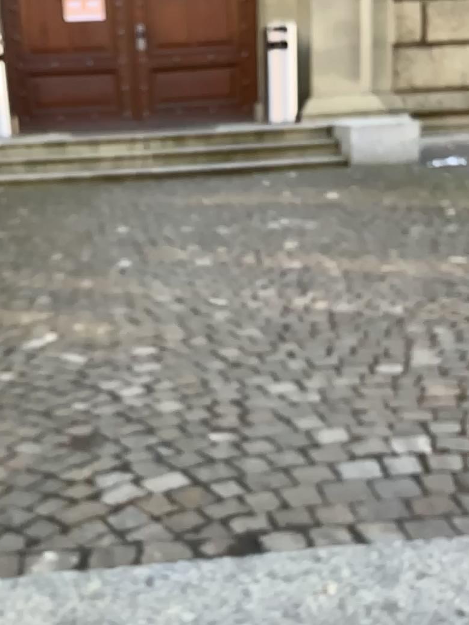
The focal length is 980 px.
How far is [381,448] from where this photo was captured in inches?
91.9

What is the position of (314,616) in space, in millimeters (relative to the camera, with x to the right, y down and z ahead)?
(133, 505, 1600)

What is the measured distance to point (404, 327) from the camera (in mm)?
3475

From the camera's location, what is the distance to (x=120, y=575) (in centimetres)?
176

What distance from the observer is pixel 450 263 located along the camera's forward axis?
14.8 feet

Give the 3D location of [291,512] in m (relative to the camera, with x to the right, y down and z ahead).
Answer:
(0.12, 0.42, 2.01)

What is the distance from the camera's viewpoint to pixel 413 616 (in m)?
1.59

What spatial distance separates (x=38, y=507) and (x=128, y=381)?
936 millimetres

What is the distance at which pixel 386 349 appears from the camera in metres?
3.20

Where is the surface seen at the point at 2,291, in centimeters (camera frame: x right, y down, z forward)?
(-104, -10, 436)

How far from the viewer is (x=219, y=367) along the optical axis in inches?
121

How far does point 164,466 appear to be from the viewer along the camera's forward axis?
2264mm

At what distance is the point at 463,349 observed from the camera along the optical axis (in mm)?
3153
